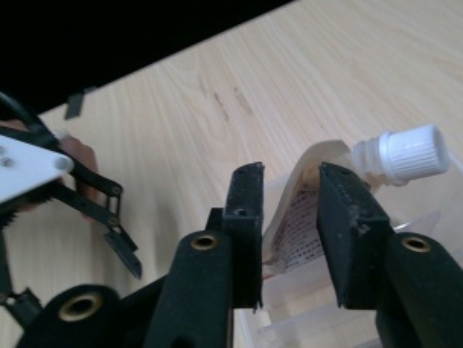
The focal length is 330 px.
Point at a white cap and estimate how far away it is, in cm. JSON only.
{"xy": [411, 150], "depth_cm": 10.7}
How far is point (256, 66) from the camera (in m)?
0.401
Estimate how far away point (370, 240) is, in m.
0.073
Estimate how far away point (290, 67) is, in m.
0.388
